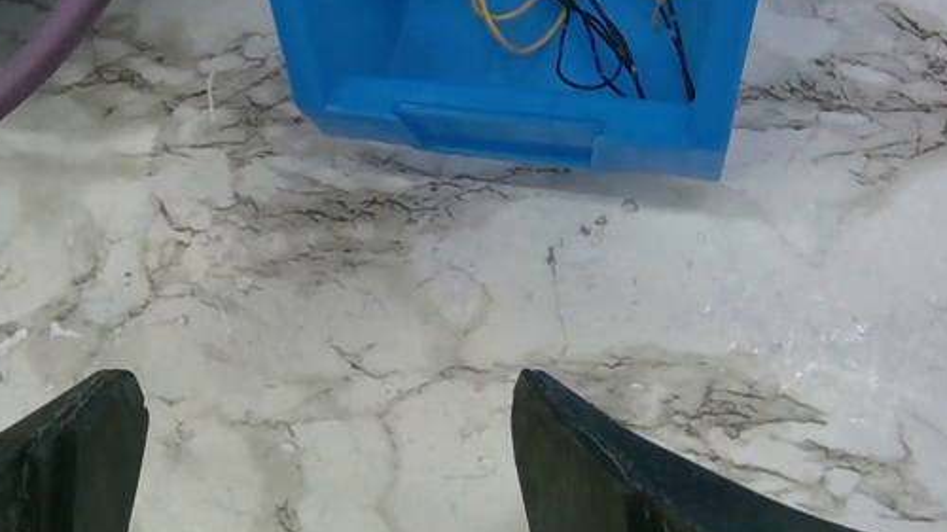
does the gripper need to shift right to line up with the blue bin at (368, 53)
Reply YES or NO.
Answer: YES.
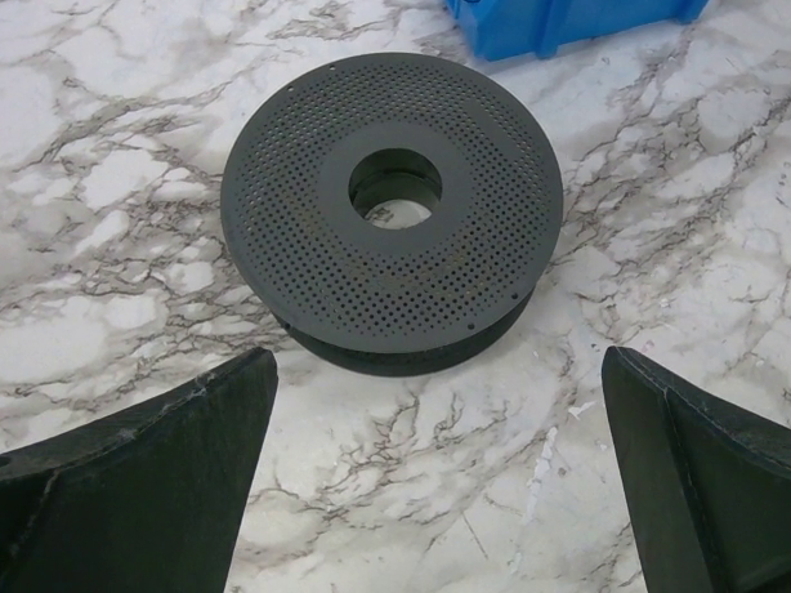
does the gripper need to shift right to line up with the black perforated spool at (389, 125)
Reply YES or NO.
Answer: NO.
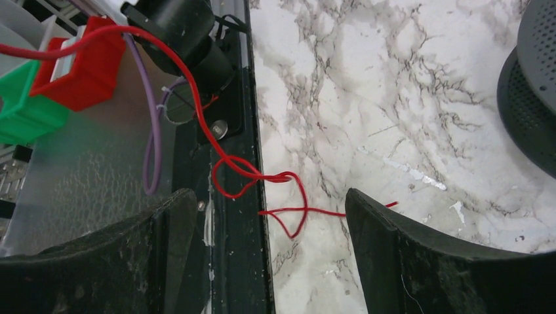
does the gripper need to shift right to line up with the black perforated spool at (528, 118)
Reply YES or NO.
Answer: YES.
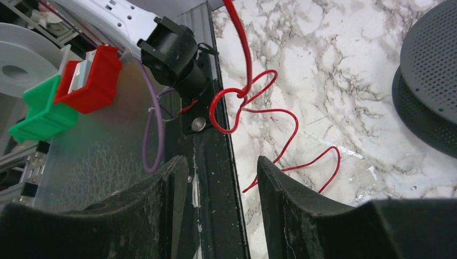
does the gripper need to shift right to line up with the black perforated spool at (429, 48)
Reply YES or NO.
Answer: YES.
